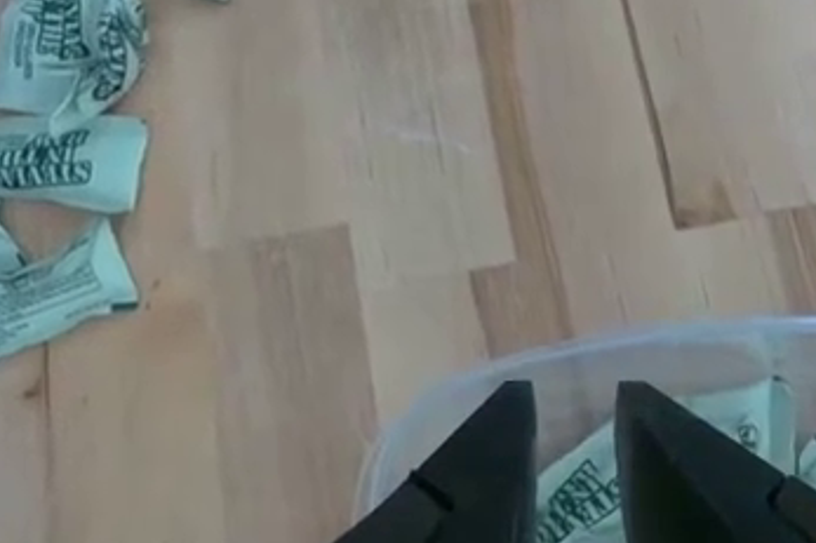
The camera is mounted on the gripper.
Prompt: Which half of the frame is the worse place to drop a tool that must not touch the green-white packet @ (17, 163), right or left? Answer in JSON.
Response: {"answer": "left"}

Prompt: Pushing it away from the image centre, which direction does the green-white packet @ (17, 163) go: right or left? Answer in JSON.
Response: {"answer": "left"}

